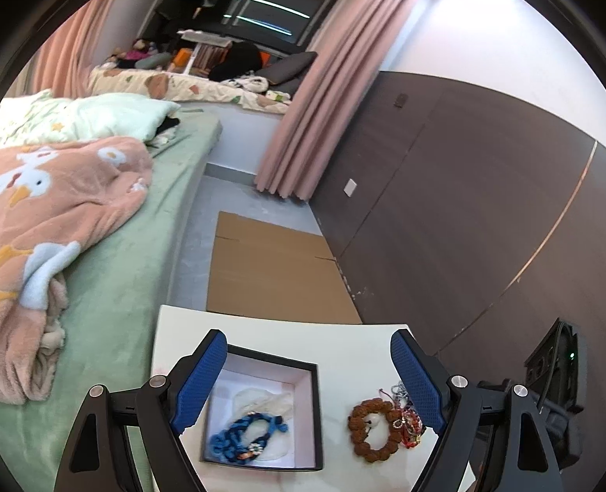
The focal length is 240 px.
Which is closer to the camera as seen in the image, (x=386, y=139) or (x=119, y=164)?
(x=119, y=164)

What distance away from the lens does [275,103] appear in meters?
1.358

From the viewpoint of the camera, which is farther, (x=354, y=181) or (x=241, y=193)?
(x=241, y=193)

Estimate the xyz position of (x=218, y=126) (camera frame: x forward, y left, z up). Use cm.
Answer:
(115.0, 46.1, 66.2)

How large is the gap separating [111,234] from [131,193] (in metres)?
0.109

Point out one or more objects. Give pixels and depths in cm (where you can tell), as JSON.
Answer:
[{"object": "black square box", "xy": [311, 420], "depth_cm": 18.0}, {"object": "pink blanket", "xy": [52, 213]}, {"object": "brown bead bracelet", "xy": [370, 430]}, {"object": "green sheet", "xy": [110, 276], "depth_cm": 25.2}, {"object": "small white table", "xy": [274, 330], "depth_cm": 31.2}, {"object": "blue braided bracelet", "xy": [247, 436]}]

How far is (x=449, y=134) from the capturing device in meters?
0.778

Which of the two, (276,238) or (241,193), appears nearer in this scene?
(276,238)

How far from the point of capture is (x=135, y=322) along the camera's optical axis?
229 millimetres

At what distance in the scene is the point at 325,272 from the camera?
124.1 cm

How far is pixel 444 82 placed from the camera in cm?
80.1

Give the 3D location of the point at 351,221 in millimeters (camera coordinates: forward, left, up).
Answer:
(1299, -265, 138)

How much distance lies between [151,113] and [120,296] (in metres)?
0.611

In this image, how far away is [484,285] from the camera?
1.880ft

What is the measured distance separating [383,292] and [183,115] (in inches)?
51.17

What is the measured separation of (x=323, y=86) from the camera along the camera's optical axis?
1211mm

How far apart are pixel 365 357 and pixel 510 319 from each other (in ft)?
1.661

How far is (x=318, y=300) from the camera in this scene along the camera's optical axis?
105.8cm
